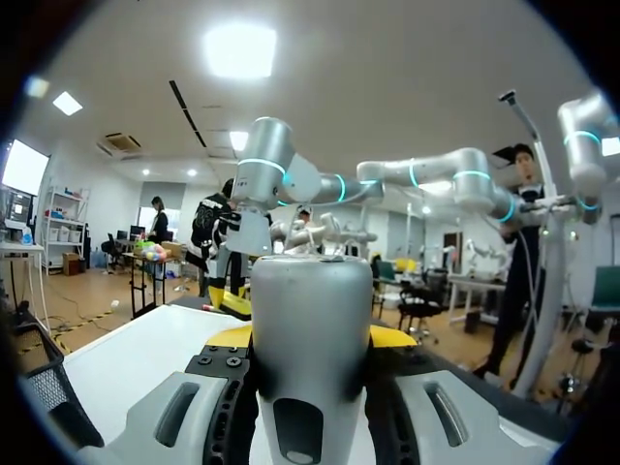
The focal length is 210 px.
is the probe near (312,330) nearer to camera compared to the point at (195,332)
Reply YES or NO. YES
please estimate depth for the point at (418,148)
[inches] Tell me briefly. The point at (418,148) is at a depth of 103.4 inches.
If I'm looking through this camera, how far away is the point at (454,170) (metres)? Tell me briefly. In camera coordinates, the point at (454,170) has a depth of 0.485 metres.
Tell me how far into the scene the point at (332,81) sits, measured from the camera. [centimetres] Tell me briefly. The camera is separated from the point at (332,81) by 164.6 centimetres.
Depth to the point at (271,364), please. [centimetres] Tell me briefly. The estimated depth of the point at (271,364) from the camera is 7.0 centimetres.
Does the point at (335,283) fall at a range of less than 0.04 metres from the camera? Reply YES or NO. NO
